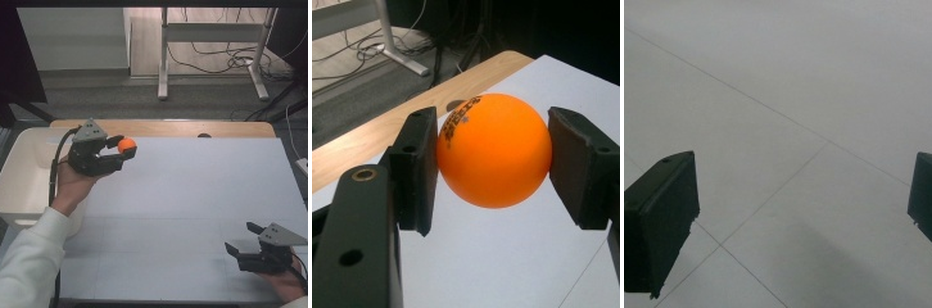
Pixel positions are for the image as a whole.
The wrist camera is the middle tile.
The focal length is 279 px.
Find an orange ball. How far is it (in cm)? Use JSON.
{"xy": [495, 149], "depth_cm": 9.8}
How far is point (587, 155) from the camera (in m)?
0.08
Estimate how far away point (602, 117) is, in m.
0.48
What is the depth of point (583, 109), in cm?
49.2
